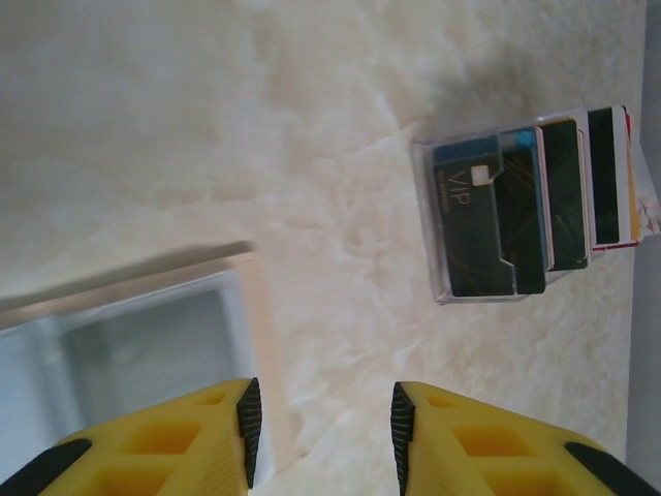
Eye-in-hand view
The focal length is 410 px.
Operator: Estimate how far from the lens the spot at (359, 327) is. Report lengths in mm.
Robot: The depth is 223 millimetres.
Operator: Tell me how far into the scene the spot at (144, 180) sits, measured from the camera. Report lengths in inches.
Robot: 5.9 inches from the camera.
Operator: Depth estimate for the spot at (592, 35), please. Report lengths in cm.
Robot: Looks like 42.5 centimetres.
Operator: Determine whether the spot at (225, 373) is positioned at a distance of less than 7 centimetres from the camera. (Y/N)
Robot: N.
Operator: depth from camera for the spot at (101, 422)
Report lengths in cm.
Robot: About 13.3 centimetres.
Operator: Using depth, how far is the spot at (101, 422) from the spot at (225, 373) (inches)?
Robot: The distance is about 1.8 inches.
